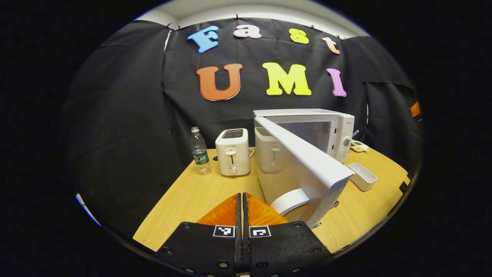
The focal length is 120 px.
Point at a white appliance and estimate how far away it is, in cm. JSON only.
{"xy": [231, 141], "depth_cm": 41.2}
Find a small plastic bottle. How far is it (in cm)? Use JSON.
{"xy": [198, 147], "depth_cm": 42.6}
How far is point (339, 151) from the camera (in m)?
0.384
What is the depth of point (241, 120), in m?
0.772
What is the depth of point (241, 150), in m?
0.421
